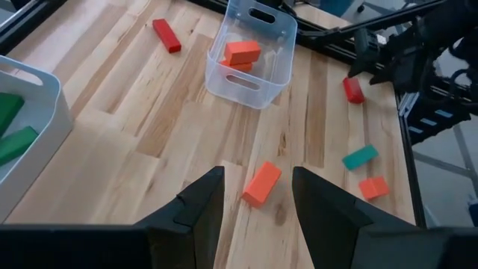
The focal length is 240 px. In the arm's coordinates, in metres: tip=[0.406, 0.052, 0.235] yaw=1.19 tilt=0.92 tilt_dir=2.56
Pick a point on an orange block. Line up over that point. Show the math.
Orange block: at (261, 184)
Spot straight below the gripper: (201, 246)
Error right in the picture ≈ 0.076 m
Error up in the picture ≈ 0.081 m
Picture right, in the arm's axes = (cos(yaw), sin(yaw)) = (cos(1.19), sin(1.19)) = (0.372, 0.928)
Picture up, in the arm's axes = (-sin(yaw), cos(yaw)) = (-0.928, 0.372)
Move = error right × picture right + error up × picture up = 0.076 × (0.372, 0.928) + 0.081 × (-0.928, 0.372) = (-0.047, 0.101) m
New position = tip + move = (0.406, 0.052) + (-0.047, 0.101) = (0.359, 0.153) m
Distance to move = √((-0.047)² + 0.101²) = 0.111 m
Lined up already (within 0.02 m)? 0.111 ≥ 0.02, so no
